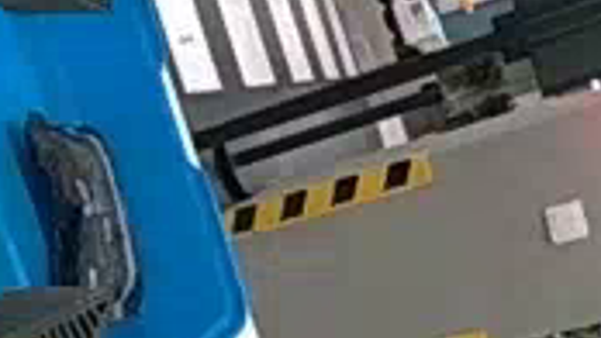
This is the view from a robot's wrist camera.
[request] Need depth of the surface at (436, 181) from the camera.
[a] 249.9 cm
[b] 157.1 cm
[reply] [a]
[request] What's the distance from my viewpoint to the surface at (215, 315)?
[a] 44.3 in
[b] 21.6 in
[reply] [b]
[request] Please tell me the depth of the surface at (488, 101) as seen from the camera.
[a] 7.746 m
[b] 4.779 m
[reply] [a]
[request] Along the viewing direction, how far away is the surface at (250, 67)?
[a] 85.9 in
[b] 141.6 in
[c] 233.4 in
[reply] [b]
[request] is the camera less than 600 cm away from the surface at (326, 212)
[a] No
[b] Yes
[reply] [b]
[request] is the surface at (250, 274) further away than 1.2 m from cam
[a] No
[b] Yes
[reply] [b]
